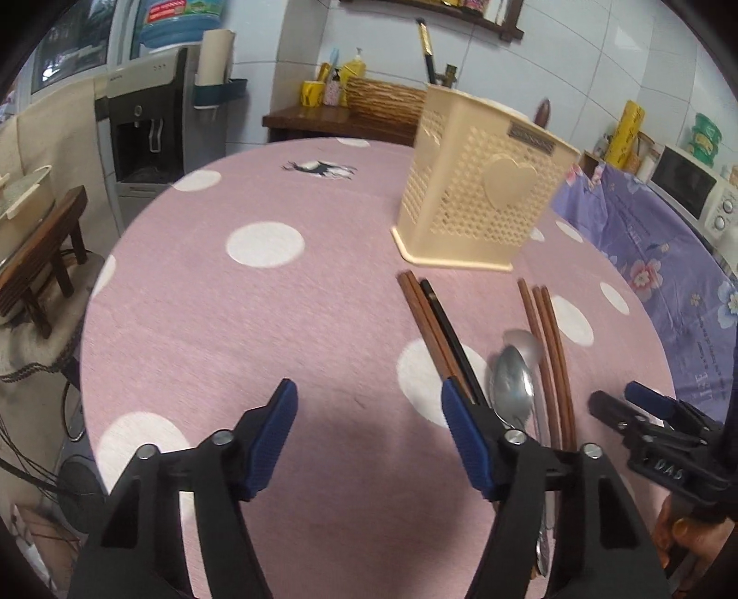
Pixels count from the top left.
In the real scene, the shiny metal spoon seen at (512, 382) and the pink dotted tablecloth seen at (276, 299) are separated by 17.1 centimetres, point to point.
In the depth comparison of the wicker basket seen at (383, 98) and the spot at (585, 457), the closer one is the spot at (585, 457).
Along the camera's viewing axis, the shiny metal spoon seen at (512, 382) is 16.2 centimetres out.
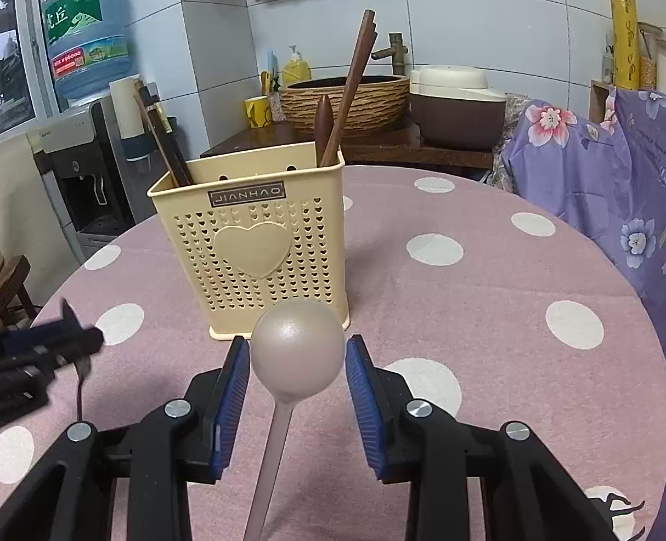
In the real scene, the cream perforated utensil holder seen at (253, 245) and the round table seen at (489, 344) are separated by 21.8 centimetres, point to point.
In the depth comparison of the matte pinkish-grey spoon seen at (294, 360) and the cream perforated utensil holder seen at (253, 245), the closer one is the matte pinkish-grey spoon.
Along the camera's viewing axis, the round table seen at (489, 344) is 27.4 centimetres out.
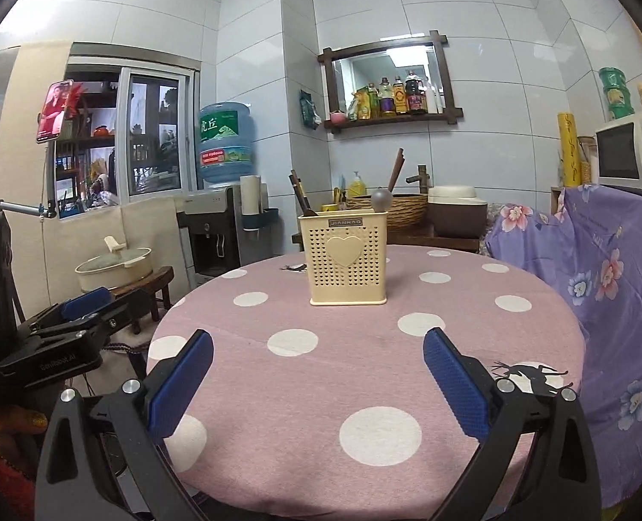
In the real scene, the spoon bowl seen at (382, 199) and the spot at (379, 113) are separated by 106.4 centimetres, point to point.
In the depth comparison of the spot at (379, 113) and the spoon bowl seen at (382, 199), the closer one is the spoon bowl seen at (382, 199).
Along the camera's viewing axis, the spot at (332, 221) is 40.8 centimetres out.
